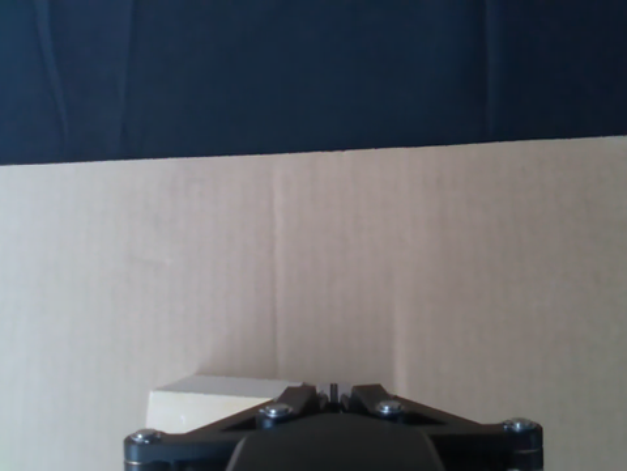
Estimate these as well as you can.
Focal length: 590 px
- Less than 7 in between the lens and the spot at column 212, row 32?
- nope
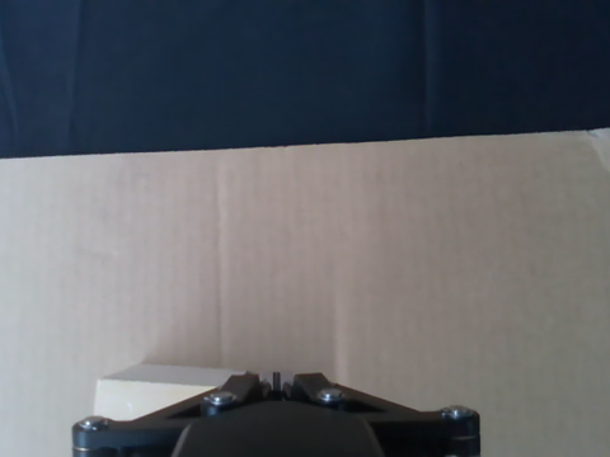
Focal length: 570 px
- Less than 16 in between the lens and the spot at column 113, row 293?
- yep
